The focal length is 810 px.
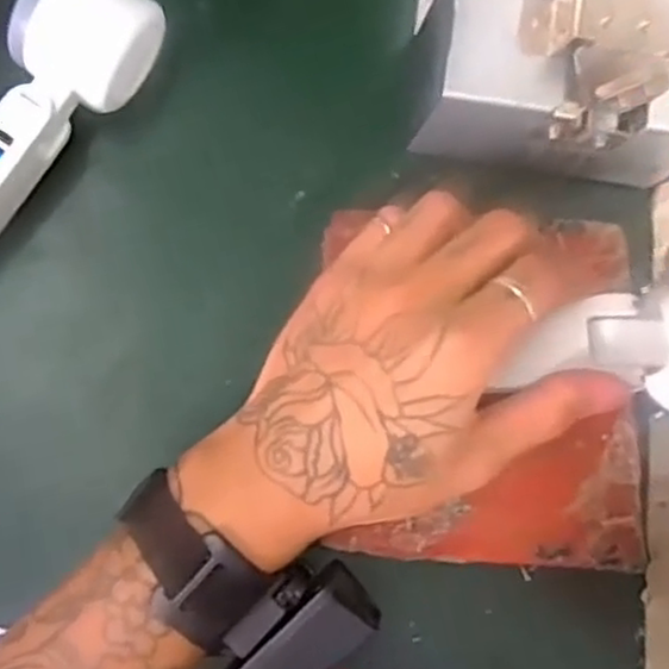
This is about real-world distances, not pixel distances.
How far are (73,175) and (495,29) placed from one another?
0.679 feet

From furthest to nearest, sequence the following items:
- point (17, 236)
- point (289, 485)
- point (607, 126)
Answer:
point (17, 236)
point (607, 126)
point (289, 485)

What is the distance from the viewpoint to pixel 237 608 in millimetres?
305

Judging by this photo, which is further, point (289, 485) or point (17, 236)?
point (17, 236)

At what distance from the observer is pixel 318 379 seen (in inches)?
11.99

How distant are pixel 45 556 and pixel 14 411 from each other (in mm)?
72

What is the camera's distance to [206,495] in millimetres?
307

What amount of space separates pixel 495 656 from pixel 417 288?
7.10 inches

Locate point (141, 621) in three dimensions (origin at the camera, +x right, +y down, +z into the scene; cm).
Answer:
(-7.0, 10.1, 29.5)

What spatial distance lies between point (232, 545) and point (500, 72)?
21.9 cm

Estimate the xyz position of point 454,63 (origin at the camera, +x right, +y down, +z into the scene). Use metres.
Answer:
(0.050, -0.116, 0.341)

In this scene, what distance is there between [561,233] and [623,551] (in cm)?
13.2

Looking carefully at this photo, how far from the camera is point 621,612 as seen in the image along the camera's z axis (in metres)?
0.389

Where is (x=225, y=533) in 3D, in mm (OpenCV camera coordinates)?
(-41, 71, 299)

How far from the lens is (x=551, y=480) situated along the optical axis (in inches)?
13.98

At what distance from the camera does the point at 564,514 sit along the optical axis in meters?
0.354

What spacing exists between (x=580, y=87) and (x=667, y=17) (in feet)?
0.128

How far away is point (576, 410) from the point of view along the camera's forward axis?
1.055ft

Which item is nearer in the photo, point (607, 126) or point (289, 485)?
point (289, 485)

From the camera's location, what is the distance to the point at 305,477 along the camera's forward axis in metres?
0.300

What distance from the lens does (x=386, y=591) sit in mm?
379

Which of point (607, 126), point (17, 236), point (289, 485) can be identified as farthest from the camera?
point (17, 236)

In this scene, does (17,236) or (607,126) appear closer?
(607,126)
